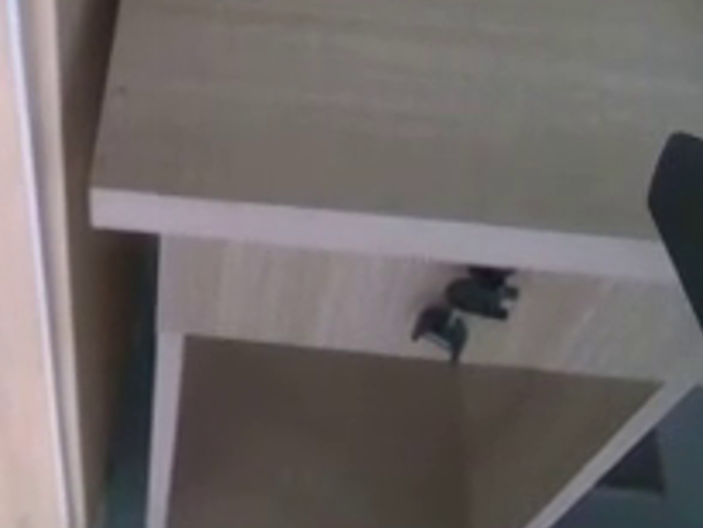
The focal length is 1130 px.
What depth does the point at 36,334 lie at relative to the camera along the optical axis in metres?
0.620

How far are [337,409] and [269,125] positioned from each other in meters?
0.633

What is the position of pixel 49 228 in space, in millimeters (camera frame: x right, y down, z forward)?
(-144, -16, 526)

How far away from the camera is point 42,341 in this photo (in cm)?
62.4

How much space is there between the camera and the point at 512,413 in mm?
948

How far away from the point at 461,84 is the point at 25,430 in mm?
401

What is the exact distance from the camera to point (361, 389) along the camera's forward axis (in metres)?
1.100

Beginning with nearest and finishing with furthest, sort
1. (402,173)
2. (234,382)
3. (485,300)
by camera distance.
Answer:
(402,173), (485,300), (234,382)

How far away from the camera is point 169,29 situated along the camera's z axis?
498mm

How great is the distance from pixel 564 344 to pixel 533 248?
0.118 meters

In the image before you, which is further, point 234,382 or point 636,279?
point 234,382

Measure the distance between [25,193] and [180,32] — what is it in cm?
10.1

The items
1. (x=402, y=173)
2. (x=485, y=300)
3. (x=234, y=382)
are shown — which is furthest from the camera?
(x=234, y=382)

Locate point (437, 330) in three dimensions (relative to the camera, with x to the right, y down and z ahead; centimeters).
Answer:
(3.6, 3.1, 54.2)

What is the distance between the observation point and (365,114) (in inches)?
19.32

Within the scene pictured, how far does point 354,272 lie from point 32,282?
0.171 metres

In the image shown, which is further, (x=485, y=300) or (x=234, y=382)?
(x=234, y=382)

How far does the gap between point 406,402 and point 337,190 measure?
0.657 metres

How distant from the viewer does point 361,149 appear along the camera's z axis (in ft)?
1.579

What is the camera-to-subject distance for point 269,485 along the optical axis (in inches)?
40.57

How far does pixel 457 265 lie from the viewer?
0.510 m

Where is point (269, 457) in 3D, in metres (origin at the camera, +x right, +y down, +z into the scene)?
(-0.078, 0.177, 1.042)
